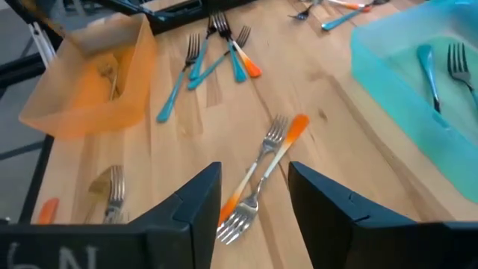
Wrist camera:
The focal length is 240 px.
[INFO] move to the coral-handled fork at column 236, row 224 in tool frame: 0.01 m to the left, 0.14 m down and 0.13 m forward
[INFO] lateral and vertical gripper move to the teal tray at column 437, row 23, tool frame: 0.29 m to the right and 0.08 m up
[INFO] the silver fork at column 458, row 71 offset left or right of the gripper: 0.29 m to the right
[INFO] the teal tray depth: 0.36 m
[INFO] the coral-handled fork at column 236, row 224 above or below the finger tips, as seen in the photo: below
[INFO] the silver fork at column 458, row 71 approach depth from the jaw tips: 0.24 m
